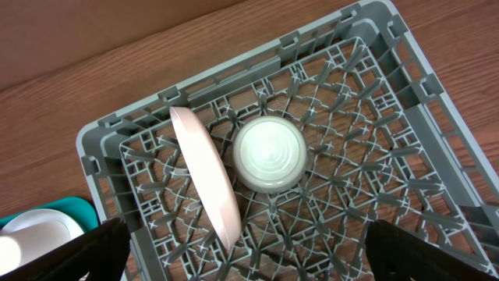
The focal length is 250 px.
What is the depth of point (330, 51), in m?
0.433
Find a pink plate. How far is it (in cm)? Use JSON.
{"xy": [207, 176], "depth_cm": 23.7}
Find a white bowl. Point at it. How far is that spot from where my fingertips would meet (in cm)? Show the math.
Where the fingertips would meet: pixel (246, 232), depth ≈ 9.5 cm
White bowl: pixel (270, 154), depth ≈ 33.5 cm
Forward = object depth - fingertip depth = 33.5 - 9.5 = 24.0 cm
Right of the fingertips ≈ 3.0 cm
Down from the fingertips ≈ -1.4 cm
Total distance = sqrt(forward^2 + right^2 + down^2) = sqrt(24.0^2 + 3.0^2 + (-1.4)^2) = 24.2 cm
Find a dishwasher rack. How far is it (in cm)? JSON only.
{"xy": [373, 194], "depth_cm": 39.6}
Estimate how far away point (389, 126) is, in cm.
41.4
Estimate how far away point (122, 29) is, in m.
0.453
